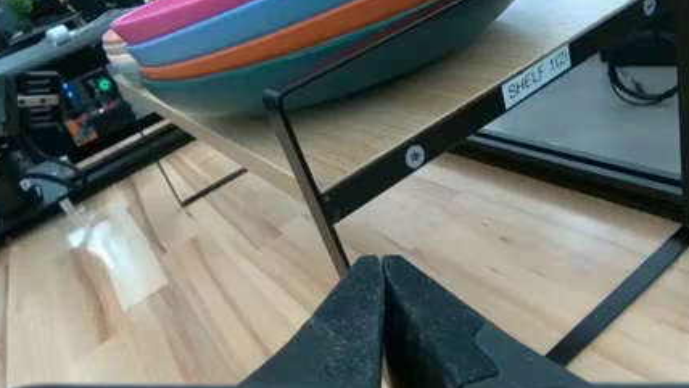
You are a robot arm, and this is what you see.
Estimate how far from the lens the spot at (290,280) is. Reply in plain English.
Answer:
Its depth is about 39.0 centimeters.
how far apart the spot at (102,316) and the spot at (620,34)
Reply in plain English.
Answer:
They're about 41.6 centimeters apart.
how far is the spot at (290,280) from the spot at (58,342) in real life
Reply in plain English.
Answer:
Estimated: 20.0 centimeters.
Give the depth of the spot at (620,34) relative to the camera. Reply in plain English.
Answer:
I'd say 22.4 centimeters.
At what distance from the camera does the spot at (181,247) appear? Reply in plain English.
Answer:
Close to 48.9 centimeters.
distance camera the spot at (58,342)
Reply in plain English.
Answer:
Depth: 41.5 centimeters.
